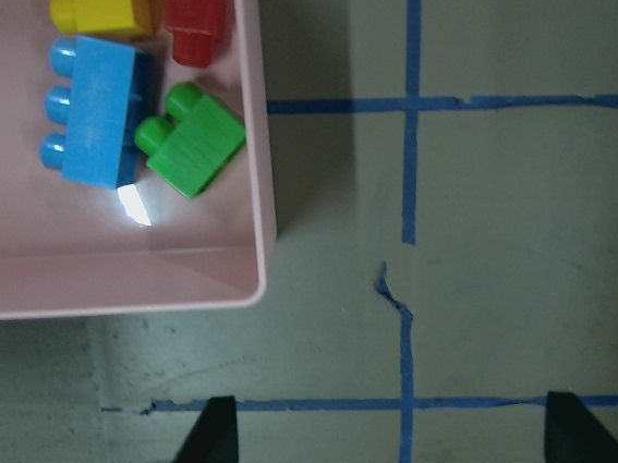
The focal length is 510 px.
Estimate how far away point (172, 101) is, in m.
0.334
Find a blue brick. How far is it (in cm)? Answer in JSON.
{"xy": [100, 111], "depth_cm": 32.9}
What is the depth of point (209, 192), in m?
0.372
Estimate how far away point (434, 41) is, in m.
0.349
